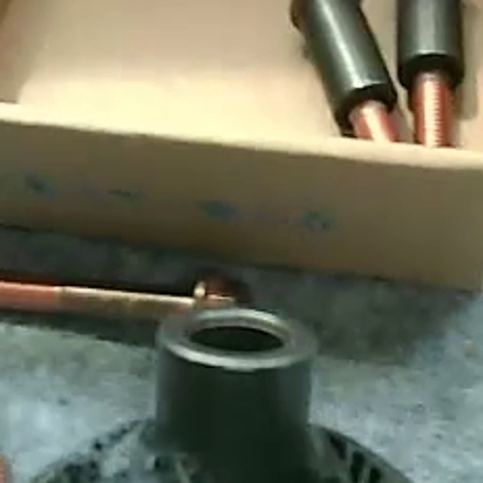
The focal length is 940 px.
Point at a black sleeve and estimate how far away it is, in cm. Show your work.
Position in the image: (237, 404)
Endpoints: (157, 425), (305, 427)
Span in the image = sqrt((305 - 157)^2 + (427 - 425)^2) = 148 px
True span: about 1.7 cm
Distance from the camera = focal length * true span / span in the image = 940 * 1.7 / 148 = 10.8 cm
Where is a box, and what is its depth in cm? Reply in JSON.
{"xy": [153, 182], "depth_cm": 21.1}
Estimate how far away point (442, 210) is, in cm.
19.5
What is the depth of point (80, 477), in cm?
10.9
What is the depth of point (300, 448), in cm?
10.8
